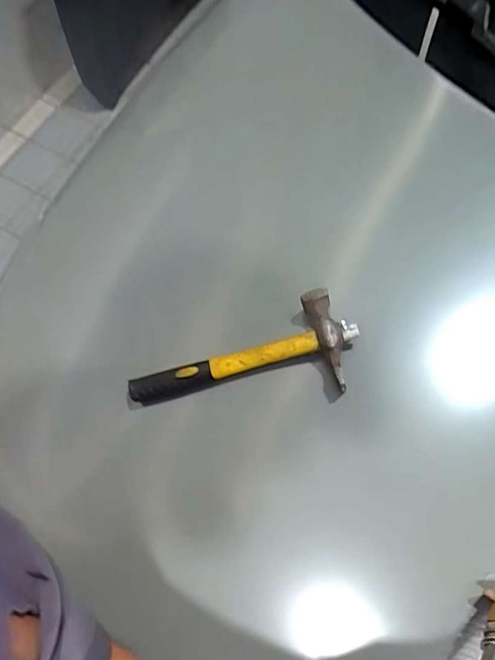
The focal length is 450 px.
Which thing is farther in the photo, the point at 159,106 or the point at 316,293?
the point at 159,106

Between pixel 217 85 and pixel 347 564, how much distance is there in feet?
5.020

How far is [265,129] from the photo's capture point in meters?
1.158

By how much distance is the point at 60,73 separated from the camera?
96.24 inches

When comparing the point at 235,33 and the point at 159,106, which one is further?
the point at 159,106

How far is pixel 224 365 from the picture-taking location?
1.559 feet

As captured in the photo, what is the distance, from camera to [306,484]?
5.428 feet

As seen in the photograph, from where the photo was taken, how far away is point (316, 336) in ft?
1.533

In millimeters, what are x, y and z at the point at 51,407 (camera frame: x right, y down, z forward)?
(-261, 114, 596)

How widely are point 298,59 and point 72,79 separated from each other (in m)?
1.784

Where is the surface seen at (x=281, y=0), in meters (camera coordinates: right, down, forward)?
(0.052, -0.440, 0.800)

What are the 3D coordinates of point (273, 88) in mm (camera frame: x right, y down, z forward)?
(53, -426, 1021)

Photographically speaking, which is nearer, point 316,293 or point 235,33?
point 316,293

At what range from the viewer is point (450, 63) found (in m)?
1.389

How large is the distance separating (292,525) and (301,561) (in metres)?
0.145

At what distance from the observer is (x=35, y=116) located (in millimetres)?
2512

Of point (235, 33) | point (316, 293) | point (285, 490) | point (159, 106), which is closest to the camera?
point (316, 293)

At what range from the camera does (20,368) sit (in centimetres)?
59.8

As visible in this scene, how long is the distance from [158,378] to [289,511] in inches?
53.14

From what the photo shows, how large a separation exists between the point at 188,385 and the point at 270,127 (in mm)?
839

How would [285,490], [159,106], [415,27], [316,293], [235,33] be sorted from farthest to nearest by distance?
1. [285,490]
2. [415,27]
3. [159,106]
4. [235,33]
5. [316,293]

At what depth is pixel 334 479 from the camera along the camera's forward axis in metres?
1.635

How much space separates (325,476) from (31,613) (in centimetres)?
150.8
